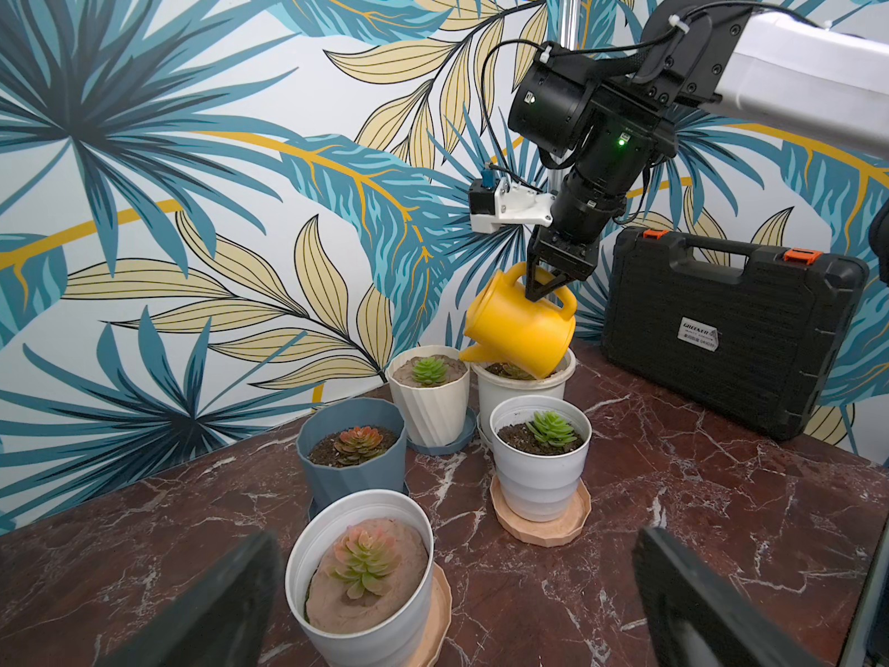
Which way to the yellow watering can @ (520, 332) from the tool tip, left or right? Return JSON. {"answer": "right"}
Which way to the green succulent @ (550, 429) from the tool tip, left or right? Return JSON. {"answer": "right"}
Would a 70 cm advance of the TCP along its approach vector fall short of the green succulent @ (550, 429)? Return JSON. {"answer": false}
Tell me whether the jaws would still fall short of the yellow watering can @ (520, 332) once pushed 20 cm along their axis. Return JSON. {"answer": true}
